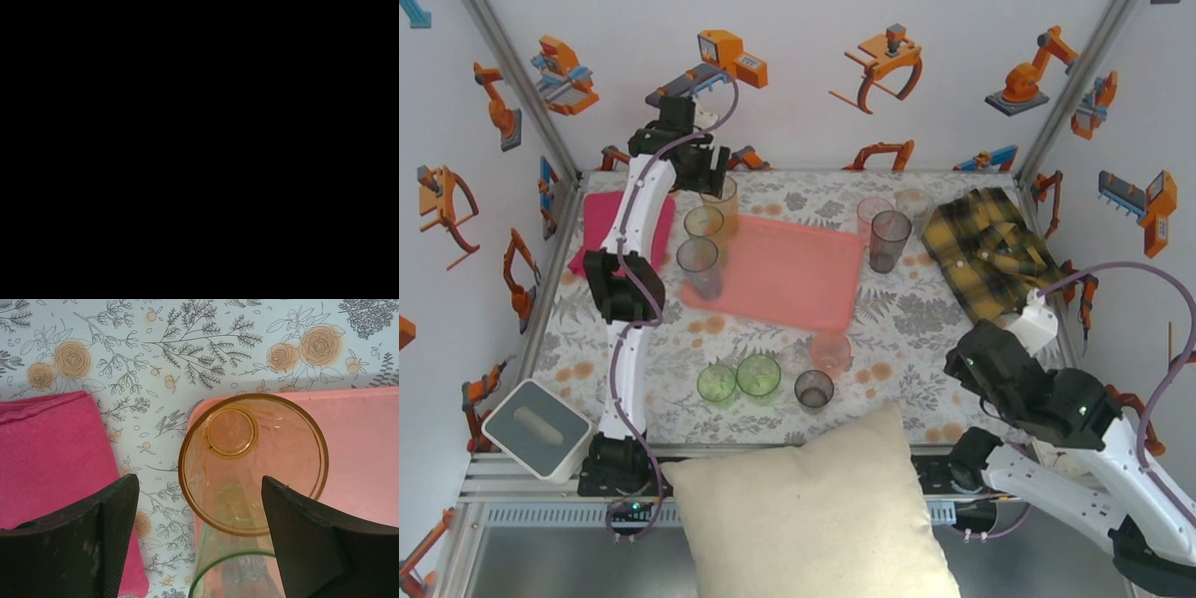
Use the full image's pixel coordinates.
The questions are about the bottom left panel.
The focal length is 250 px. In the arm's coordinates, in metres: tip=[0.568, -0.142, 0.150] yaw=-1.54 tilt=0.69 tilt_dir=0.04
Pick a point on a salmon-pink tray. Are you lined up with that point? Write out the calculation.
Salmon-pink tray: at (361, 455)
Spot straight below the gripper: (201, 447)
Offset right in the picture: about 0.182 m
Offset up in the picture: about -0.013 m
Picture right, in the arm's axes = (cos(yaw), sin(yaw)) = (cos(-1.54), sin(-1.54)) = (0.031, -1.000)
Picture up, in the arm's axes = (-sin(yaw), cos(yaw)) = (1.000, 0.031)
Move = offset right * picture right + offset up * picture up = 0.182 * (0.031, -1.000) + (-0.013) * (1.000, 0.031) = (-0.007, -0.182) m
New position = tip + move = (0.568, -0.142) + (-0.007, -0.182) = (0.561, -0.324) m
Length of the move = sqrt((-0.007)^2 + (-0.182)^2) = 0.182 m
Lined up (within 0.02 m)? 0.182 >= 0.02, so no
